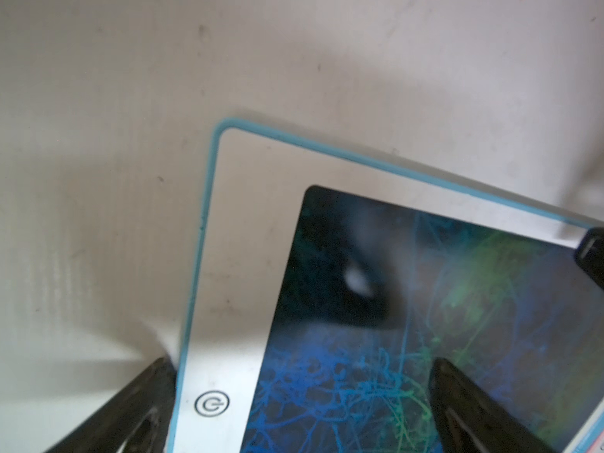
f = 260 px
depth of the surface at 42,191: 6.7cm
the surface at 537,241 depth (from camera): 11.0cm
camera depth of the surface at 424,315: 10.9cm
